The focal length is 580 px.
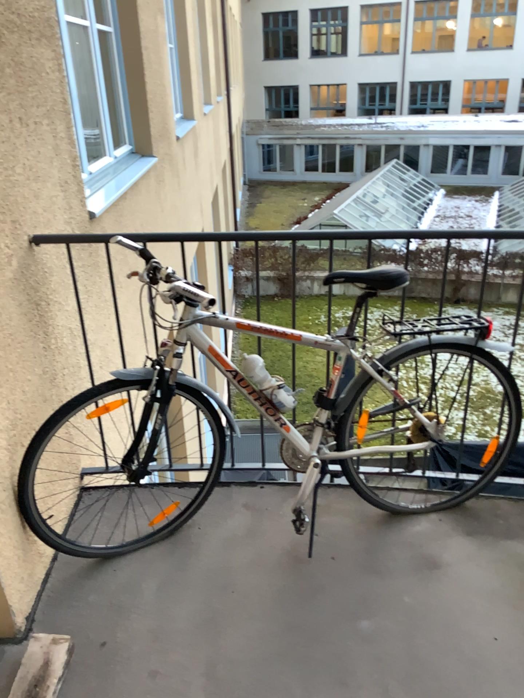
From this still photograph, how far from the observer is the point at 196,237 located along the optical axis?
186 centimetres

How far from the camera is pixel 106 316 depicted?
2.83m

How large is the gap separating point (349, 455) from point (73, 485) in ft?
3.39

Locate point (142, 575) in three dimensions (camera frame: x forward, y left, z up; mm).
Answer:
(1896, 392, -771)

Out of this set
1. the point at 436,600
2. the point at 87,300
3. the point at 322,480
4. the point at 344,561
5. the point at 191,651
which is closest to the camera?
the point at 191,651

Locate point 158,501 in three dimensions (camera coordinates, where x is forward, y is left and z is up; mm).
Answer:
(2219, 395, -619)

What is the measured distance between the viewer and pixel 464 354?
202 centimetres

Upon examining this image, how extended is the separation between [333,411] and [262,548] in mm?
533

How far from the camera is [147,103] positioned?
13.7 feet

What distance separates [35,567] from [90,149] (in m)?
2.42

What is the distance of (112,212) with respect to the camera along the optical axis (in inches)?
136

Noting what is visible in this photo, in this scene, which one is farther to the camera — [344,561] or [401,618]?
[344,561]

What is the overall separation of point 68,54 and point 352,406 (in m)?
2.44

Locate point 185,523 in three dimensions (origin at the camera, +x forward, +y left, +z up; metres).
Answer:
(2.10, 0.27, -0.66)

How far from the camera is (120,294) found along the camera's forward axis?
3.26 m

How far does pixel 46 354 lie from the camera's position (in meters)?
2.04

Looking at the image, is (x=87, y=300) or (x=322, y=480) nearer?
(x=322, y=480)

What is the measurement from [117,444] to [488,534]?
1.55m

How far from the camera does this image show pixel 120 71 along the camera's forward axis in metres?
3.82

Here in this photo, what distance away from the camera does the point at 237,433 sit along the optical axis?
94.7 inches

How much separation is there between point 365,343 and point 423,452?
639 millimetres

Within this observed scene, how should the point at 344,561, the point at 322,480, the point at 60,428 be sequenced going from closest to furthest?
the point at 344,561
the point at 60,428
the point at 322,480
